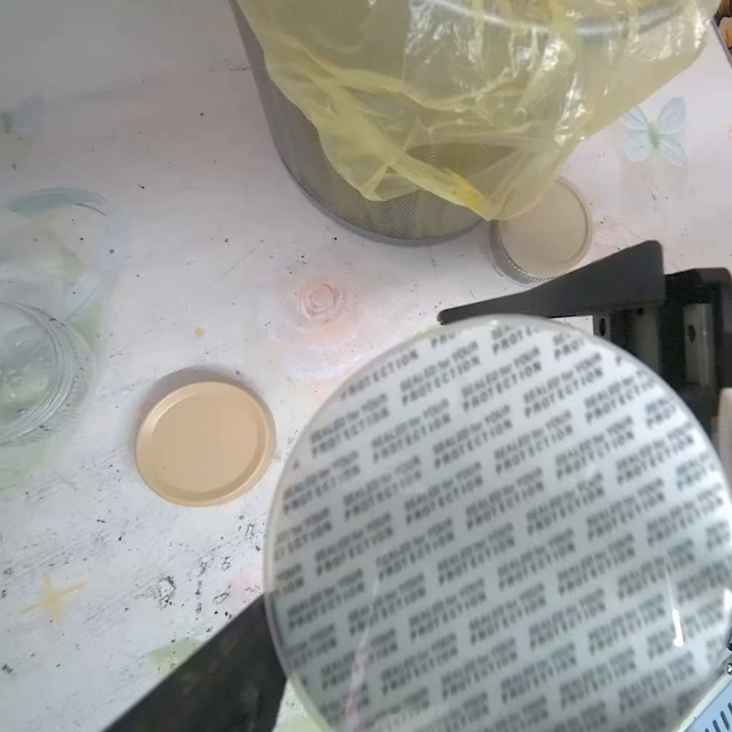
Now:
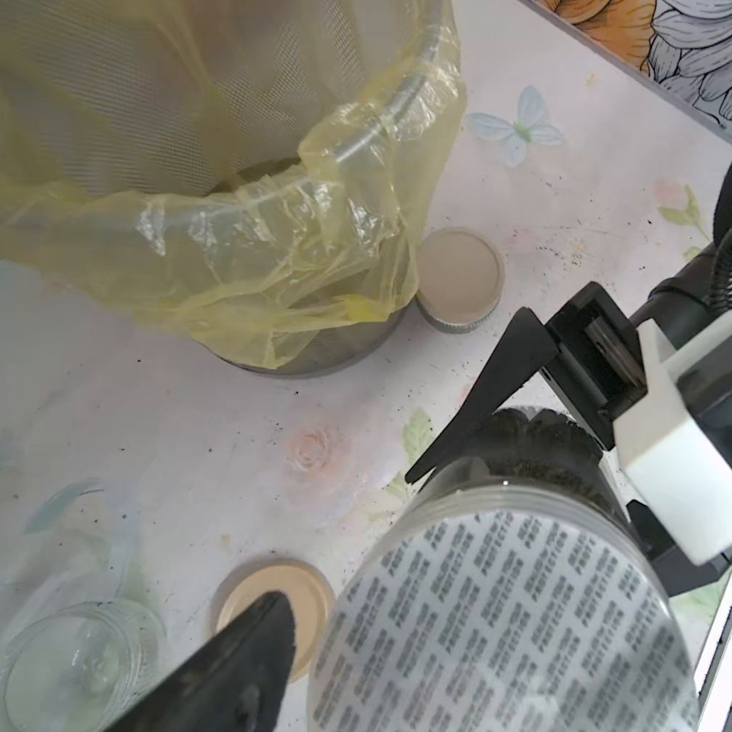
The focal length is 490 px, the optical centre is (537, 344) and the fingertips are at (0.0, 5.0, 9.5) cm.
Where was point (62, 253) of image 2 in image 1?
out of view
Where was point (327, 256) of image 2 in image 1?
[509, 117]
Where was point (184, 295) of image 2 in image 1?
[355, 63]
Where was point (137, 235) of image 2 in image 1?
out of view
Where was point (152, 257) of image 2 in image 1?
[357, 0]
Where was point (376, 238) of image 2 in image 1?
[573, 129]
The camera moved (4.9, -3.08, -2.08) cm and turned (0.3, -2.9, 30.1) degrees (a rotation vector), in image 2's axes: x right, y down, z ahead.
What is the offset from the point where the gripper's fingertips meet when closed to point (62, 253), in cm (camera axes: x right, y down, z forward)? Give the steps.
Same point in image 1: out of view, so can't triangulate
Depth by eye ≈ 18.5 cm
Right of the camera ≈ -17.9 cm
Down from the camera ≈ -3.2 cm
From the fingertips = (right, down, depth) - fingertips = (-17.9, -3.2, 18.5) - (0.0, 5.0, 9.5) = (-17.9, -8.2, 9.0) cm
Between the fingers? no
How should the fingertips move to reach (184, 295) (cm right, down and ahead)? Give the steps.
Same point in image 1: (355, 63)
Lens distortion: small, but non-square pixels can throw off triangulation
Depth by eye ≈ 20.0 cm
Right of the camera ≈ -14.4 cm
Down from the camera ≈ -1.8 cm
From the fingertips = (right, down, depth) - fingertips = (-14.4, -1.8, 20.0) - (0.0, 5.0, 9.5) = (-14.4, -6.8, 10.5) cm
Between the fingers? no
